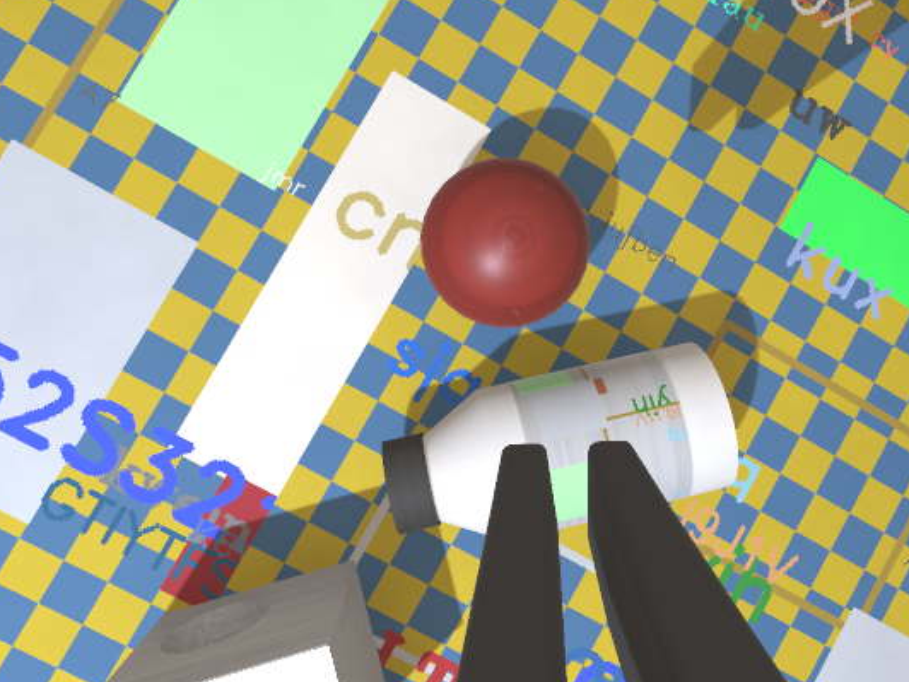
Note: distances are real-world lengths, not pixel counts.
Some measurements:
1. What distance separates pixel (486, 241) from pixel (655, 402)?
Roughly 2.8in
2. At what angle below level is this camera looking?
Roughly 86 degrees
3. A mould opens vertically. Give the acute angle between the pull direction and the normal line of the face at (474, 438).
Roughly 45 degrees
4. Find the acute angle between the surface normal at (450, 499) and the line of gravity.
Roughly 33 degrees
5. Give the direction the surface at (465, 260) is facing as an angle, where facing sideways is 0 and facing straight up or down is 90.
Roughly 55 degrees
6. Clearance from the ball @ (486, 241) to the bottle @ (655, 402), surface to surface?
Roughly 0.7in
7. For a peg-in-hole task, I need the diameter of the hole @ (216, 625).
Roughly 1.3in
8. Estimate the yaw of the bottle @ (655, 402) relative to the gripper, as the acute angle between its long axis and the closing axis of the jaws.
Roughly 10 degrees
